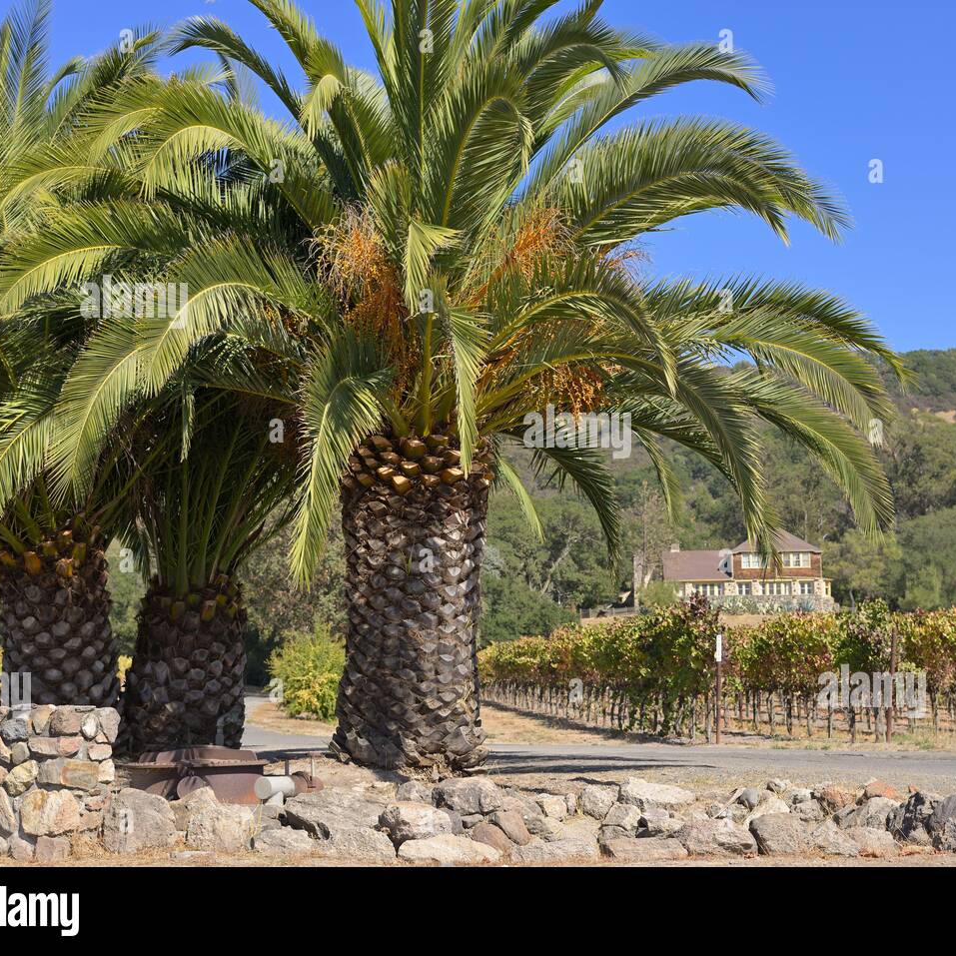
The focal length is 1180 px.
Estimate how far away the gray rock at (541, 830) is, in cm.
1010.9
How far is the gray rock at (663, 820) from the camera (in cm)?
1011.7
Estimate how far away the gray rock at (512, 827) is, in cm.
978.9
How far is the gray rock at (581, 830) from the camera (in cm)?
1032.8
